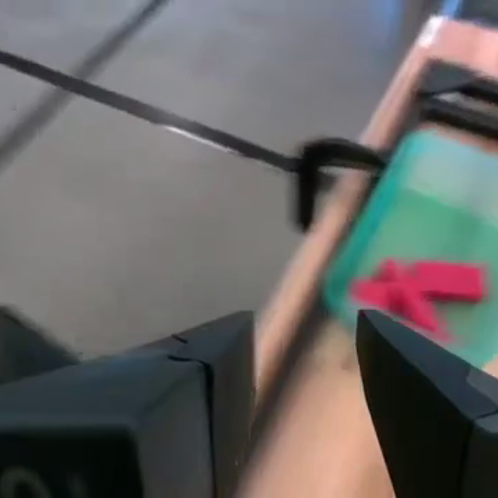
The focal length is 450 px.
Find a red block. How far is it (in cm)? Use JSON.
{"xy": [448, 281], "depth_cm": 35.9}
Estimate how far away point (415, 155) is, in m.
0.409
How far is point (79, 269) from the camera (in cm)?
135.3
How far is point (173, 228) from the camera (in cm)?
140.8
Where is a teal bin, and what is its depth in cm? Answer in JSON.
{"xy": [455, 195], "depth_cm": 41.7}
